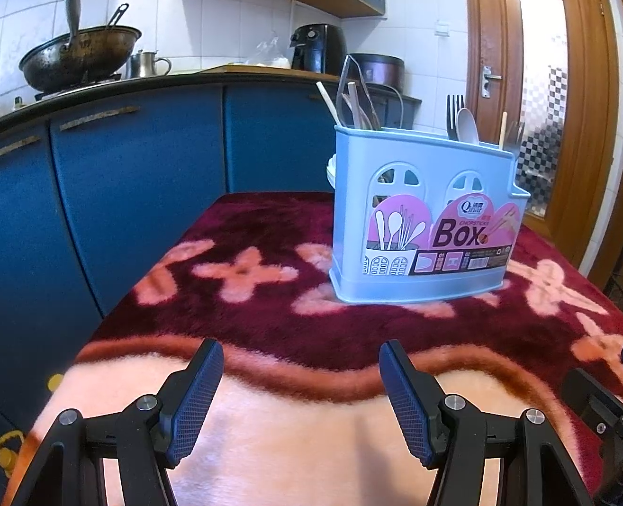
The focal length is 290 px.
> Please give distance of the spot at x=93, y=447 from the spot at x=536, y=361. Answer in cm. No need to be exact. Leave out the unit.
26
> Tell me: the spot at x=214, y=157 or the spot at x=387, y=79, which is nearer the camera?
spot at x=214, y=157
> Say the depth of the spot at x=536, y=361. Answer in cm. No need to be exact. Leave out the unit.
16
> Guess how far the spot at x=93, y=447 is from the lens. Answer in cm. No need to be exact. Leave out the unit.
5
